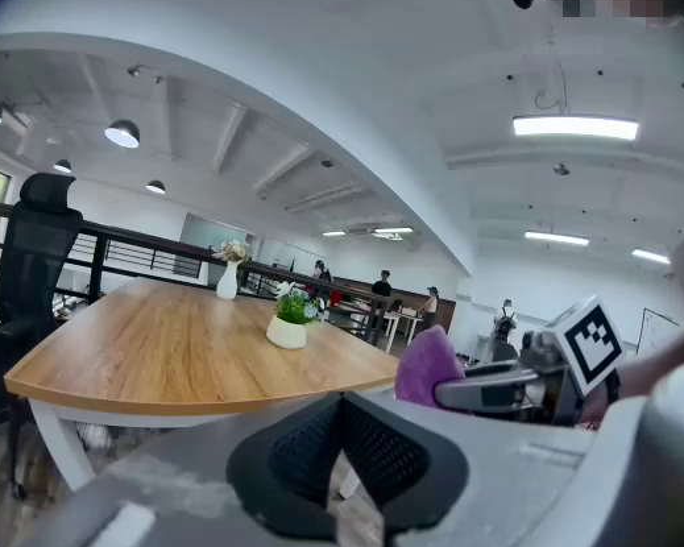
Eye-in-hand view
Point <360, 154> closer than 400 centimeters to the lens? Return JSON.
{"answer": true}
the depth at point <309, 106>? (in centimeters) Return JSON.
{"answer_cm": 131.2}
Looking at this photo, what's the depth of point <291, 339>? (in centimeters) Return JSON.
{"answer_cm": 55.2}
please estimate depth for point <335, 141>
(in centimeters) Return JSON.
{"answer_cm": 151.7}
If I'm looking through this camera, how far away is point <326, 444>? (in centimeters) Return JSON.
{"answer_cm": 7.8}
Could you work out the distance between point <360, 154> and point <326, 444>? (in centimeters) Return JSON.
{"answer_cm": 202.6}
